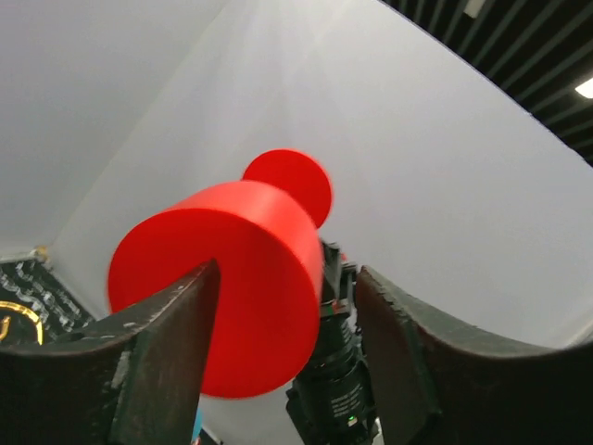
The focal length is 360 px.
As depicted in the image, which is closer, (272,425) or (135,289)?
(135,289)

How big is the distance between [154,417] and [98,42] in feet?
2.530

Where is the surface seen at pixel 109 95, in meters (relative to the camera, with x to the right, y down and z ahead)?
(-0.386, -0.276, 0.770)

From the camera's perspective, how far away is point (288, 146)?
2.560 feet

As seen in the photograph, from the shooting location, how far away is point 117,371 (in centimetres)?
6.7

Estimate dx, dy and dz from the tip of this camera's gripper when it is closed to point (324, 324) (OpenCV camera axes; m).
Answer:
(0.027, 0.053, 0.111)

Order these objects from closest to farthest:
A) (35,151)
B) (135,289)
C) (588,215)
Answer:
(135,289) → (588,215) → (35,151)

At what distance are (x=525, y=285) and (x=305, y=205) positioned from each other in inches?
24.83

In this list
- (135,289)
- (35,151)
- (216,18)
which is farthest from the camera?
(216,18)

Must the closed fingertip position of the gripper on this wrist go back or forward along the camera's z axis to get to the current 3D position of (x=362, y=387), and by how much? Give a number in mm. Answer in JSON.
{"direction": "forward", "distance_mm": 148}

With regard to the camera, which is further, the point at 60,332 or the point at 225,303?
the point at 60,332

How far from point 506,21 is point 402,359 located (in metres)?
3.306

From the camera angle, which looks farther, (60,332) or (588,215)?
(60,332)

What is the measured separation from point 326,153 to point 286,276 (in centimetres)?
64.8

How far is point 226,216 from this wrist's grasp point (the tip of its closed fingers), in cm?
3.3

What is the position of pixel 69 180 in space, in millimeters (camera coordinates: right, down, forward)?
(-521, -106, 851)

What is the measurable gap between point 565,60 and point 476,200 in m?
2.640

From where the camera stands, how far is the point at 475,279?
2.361ft

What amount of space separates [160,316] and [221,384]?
78 mm

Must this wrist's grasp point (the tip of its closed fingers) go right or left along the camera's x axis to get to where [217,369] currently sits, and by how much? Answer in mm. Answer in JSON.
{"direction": "left", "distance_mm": 29}

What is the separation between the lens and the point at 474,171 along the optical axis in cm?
70.0

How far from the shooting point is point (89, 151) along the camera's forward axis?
0.838 m

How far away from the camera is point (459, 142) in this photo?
2.300ft

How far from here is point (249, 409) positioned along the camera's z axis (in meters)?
0.840

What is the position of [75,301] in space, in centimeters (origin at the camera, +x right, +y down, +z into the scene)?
(-51.9, 18.5, 86.8)

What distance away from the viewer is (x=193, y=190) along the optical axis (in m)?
0.847

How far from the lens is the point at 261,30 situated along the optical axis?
0.789 metres
